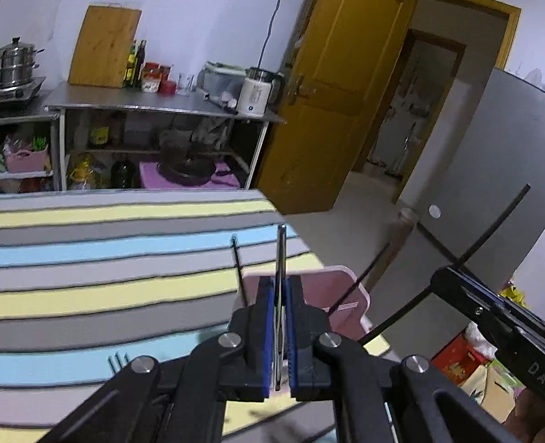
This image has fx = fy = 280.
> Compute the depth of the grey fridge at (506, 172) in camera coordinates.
about 0.750 metres
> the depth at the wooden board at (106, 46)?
about 1.010 metres
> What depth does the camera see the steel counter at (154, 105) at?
about 1.048 metres
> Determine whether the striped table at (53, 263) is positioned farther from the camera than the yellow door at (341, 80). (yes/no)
no
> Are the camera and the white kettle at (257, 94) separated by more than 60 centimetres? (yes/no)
yes
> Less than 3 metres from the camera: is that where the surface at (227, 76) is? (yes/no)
yes
